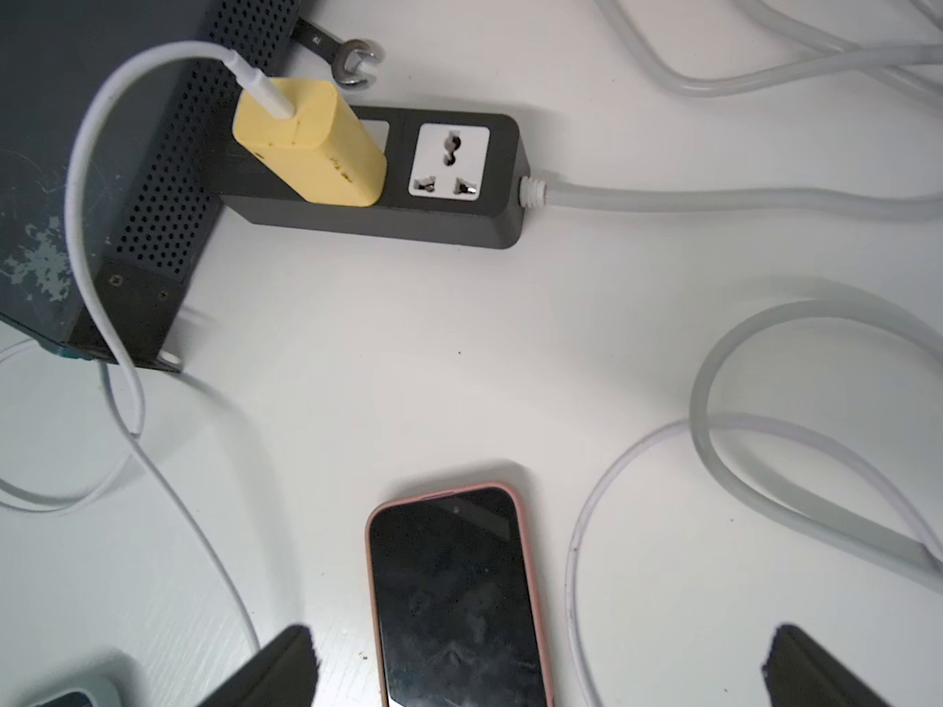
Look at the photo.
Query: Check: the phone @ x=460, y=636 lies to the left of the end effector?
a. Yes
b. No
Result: a. Yes
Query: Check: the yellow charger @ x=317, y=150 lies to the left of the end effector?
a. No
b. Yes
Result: b. Yes
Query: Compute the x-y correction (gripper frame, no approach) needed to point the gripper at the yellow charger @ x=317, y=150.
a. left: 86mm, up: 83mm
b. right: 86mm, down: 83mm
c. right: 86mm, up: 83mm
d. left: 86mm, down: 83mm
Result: a. left: 86mm, up: 83mm
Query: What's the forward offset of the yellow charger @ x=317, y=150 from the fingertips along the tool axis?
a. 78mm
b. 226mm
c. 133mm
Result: c. 133mm
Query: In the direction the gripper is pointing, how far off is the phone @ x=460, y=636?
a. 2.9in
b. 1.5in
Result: a. 2.9in
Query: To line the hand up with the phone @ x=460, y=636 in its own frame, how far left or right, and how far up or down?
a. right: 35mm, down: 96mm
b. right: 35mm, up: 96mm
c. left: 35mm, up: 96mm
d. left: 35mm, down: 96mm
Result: d. left: 35mm, down: 96mm
